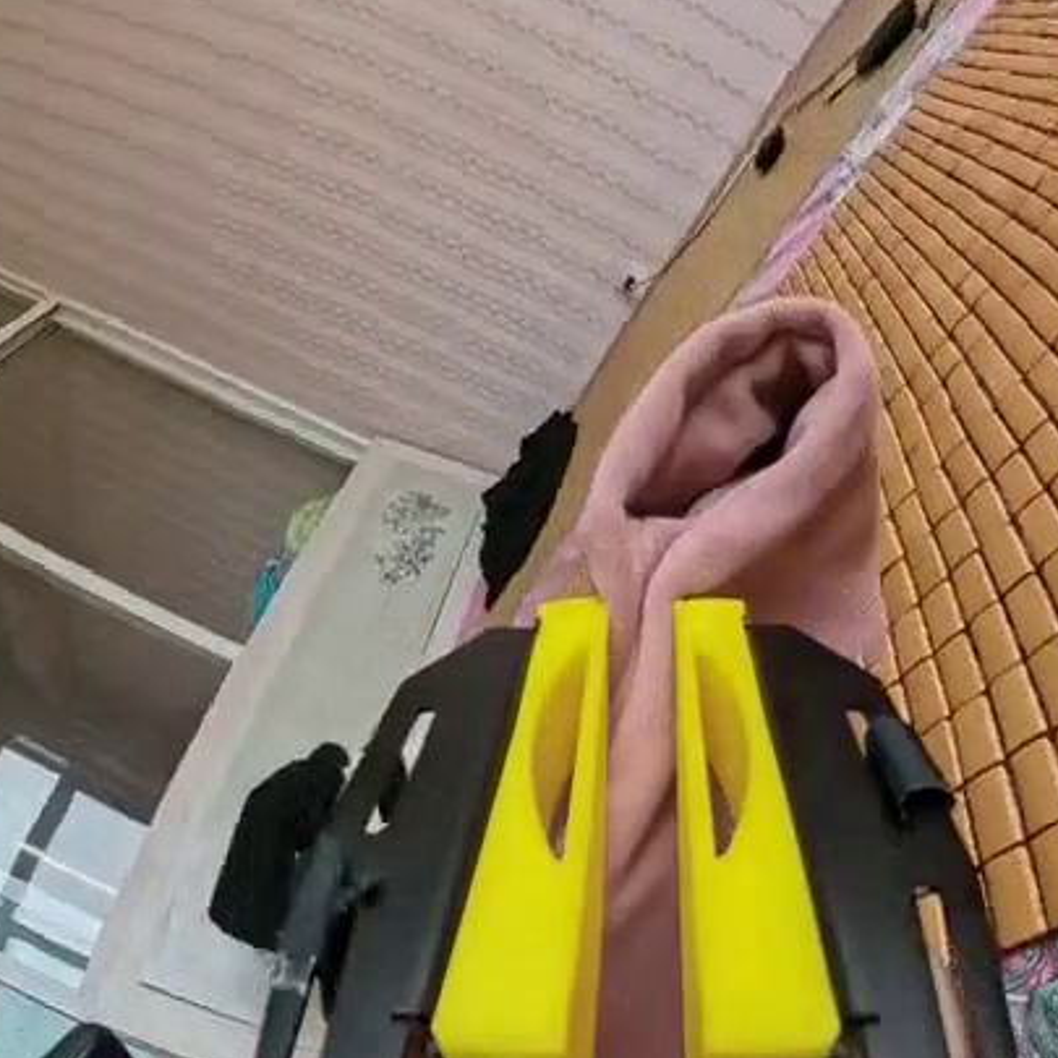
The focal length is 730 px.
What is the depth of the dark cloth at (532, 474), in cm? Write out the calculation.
Real size ≈ 52.9 cm
Edges: (481, 577), (564, 412)
Apparent size = √((564 − 481)² + (577 − 412)²) = 185 px
Depth = focal length × real size ÷ apparent size = 730 × 52.9 ÷ 185 = 208.7 cm
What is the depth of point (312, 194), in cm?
184.4
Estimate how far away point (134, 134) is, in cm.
168.0
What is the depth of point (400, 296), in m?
2.061
